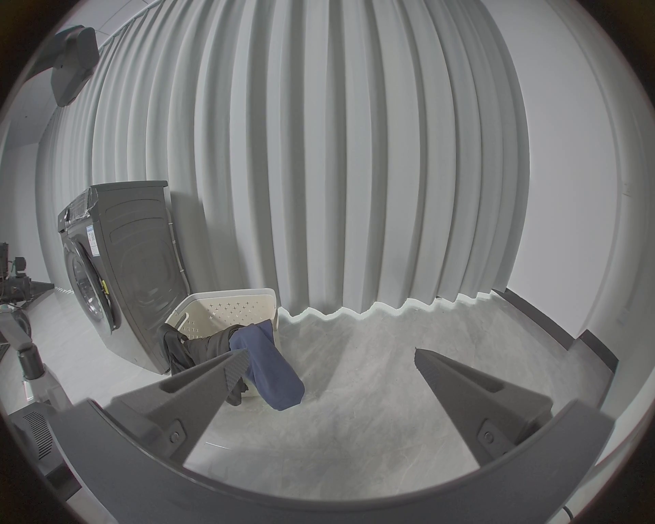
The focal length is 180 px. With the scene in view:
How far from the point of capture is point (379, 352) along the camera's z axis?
782mm

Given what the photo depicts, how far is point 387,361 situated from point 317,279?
55.5 cm

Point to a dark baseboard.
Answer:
(540,317)

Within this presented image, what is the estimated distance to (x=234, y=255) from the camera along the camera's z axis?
37.73 inches

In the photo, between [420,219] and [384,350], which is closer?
[384,350]

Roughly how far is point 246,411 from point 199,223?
3.184ft

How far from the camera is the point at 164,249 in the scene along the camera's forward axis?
657 mm

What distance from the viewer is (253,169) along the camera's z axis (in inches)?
29.93

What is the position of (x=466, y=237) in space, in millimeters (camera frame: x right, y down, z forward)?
(850, -151, 915)

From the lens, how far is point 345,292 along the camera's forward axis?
3.471 ft

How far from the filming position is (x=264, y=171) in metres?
0.803

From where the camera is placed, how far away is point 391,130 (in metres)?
0.755

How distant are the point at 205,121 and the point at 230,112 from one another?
0.482ft

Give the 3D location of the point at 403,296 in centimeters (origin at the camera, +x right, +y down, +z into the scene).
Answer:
(46.8, 21.2, 104.0)

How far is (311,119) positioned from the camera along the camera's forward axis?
2.347 feet

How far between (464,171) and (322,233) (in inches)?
35.35

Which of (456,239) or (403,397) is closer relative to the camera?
(403,397)

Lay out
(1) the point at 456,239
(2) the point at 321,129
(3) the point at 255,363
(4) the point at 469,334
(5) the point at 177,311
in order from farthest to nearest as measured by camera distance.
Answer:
(1) the point at 456,239, (4) the point at 469,334, (2) the point at 321,129, (5) the point at 177,311, (3) the point at 255,363
